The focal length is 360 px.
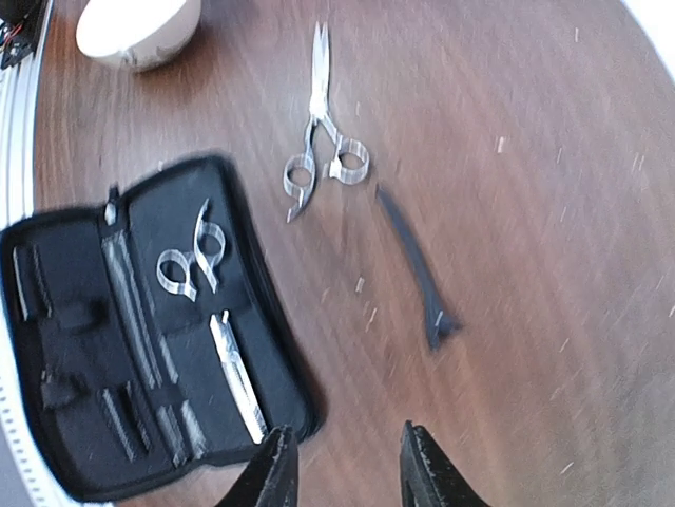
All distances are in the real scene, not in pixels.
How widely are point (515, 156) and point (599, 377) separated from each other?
0.19 meters

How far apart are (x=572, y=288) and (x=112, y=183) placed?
38.1 cm

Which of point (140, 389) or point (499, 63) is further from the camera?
point (499, 63)

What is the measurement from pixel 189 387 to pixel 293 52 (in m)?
0.27

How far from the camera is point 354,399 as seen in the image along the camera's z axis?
0.23 m

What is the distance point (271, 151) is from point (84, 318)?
0.611 feet

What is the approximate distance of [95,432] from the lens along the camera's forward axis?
0.19 meters

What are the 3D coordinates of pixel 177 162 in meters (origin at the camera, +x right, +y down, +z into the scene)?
(-0.125, -0.068, 0.246)

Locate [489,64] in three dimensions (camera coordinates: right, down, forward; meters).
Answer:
(0.126, -0.159, 0.260)

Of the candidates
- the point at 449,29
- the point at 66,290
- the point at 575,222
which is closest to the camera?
the point at 66,290

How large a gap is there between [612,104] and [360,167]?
0.26 m

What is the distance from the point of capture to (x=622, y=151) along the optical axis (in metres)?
0.25

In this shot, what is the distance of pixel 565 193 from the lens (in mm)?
243

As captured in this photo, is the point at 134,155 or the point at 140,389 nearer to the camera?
the point at 140,389

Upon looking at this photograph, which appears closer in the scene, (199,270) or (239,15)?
(199,270)

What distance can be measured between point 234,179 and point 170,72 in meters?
0.13

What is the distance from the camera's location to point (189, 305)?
231 mm

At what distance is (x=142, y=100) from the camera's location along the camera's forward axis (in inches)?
10.47

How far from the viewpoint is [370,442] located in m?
0.23

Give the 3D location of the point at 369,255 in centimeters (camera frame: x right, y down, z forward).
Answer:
(1.8, 0.2, 24.2)

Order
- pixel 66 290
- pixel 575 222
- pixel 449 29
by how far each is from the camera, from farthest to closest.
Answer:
pixel 449 29 > pixel 575 222 > pixel 66 290

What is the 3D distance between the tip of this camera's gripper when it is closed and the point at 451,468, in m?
0.03

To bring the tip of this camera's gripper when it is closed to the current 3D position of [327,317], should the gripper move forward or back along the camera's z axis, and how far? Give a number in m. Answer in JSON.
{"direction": "forward", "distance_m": 0.145}

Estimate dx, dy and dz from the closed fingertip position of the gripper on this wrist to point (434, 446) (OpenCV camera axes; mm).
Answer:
(21, -7, -15)

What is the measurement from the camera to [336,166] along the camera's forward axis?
251mm

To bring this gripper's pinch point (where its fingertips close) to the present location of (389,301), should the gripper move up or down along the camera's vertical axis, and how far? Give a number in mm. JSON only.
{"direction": "up", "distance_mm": 21}

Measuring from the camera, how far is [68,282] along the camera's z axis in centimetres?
21.3
